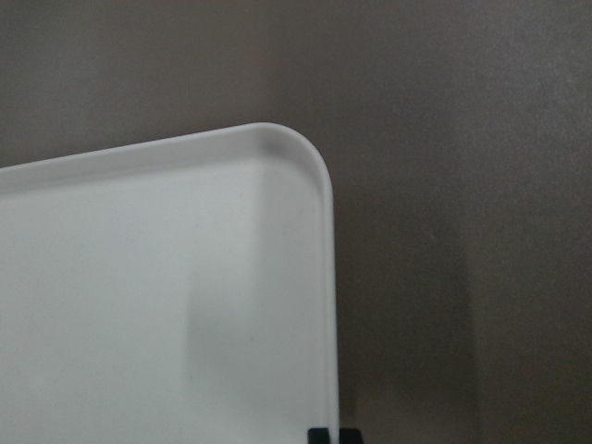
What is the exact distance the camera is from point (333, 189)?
20.1 centimetres

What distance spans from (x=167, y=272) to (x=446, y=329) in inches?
5.28

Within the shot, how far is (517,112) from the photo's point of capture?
180 millimetres

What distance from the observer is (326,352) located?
0.180 m

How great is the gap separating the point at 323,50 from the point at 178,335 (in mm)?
160

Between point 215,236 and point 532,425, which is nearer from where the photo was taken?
point 532,425

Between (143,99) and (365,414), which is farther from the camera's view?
(143,99)

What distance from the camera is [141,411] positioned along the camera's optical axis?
8.00 inches

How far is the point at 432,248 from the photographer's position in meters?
0.180

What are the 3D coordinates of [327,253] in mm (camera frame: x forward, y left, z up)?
(187, -13, -15)

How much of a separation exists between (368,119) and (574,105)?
84 mm

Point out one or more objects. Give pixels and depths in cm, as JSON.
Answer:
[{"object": "tray", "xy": [167, 304], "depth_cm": 21.2}]

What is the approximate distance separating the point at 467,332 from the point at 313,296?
0.064m

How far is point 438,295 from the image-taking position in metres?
0.175

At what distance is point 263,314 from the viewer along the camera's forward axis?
7.67 inches

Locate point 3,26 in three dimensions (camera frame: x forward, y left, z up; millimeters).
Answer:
(328, 227, 150)

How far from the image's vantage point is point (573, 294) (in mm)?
159
